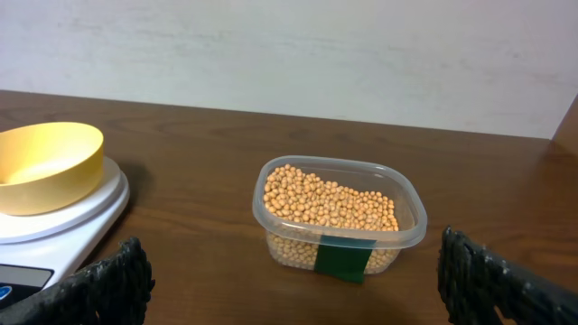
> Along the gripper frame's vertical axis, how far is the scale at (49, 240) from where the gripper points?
The up/down move of the end effector in its own frame that lines it up with the scale at (49, 240) is 10.7 cm down.
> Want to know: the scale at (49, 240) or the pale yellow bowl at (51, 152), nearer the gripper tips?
The jaws are nearer to one of the scale and the pale yellow bowl, namely the scale.
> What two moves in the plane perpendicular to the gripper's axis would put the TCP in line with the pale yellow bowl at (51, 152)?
In the end effector's frame, pointing the fingers straight at the pale yellow bowl at (51, 152) calls for a shift of 26.6 cm to the left and 5.5 cm down.
